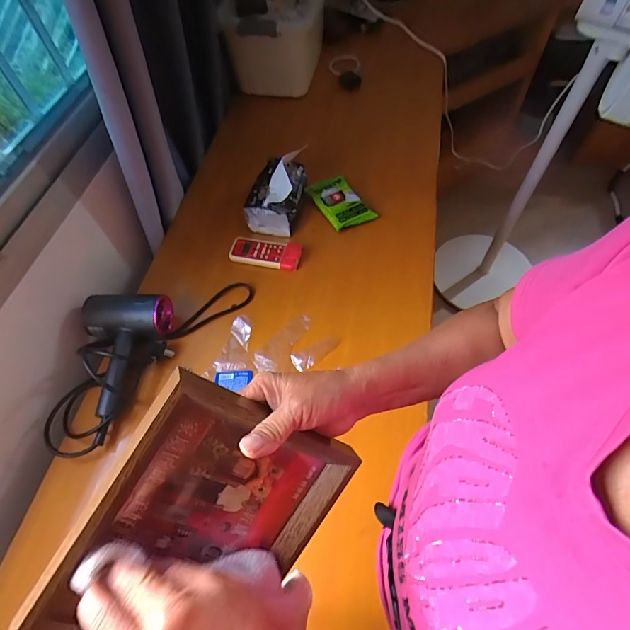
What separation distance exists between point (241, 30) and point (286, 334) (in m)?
0.702

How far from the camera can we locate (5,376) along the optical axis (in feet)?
1.981

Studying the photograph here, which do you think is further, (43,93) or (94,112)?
(43,93)

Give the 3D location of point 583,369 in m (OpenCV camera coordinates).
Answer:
(0.149, 0.030, 0.223)

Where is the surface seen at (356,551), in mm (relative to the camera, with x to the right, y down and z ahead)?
(53, 303, 514)

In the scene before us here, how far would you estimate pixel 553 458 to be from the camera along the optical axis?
21.4cm

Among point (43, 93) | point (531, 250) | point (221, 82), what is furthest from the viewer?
point (531, 250)

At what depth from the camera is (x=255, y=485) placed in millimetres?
331

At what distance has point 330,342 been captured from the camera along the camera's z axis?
2.239 feet

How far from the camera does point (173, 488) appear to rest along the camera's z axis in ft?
1.007

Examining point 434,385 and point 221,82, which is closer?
point 434,385

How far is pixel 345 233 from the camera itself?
31.25 inches

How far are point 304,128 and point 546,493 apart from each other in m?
1.194

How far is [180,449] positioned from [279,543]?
131 mm

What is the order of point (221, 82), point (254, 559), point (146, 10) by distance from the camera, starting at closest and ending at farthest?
1. point (254, 559)
2. point (146, 10)
3. point (221, 82)

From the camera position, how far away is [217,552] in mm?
336

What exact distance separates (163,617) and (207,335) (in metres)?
0.492

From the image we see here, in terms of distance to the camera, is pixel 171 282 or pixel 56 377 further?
pixel 171 282

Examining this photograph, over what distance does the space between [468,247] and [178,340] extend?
1280 millimetres

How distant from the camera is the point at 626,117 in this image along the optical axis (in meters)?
0.736

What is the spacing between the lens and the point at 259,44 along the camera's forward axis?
0.913m

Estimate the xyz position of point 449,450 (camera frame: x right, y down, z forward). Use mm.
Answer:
(96, 97, 286)

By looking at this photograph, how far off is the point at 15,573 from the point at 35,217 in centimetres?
49.2
